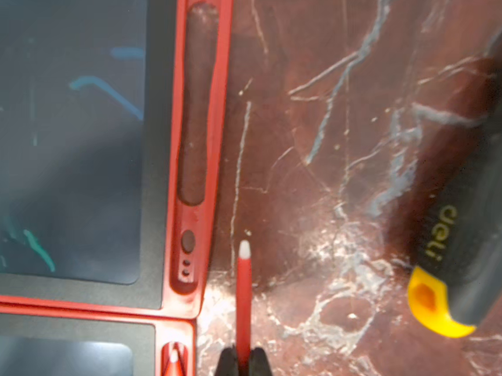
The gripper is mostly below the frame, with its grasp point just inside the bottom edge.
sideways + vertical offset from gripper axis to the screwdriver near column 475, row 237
69 mm to the right; 37 mm up.
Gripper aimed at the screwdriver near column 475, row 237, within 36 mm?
No.
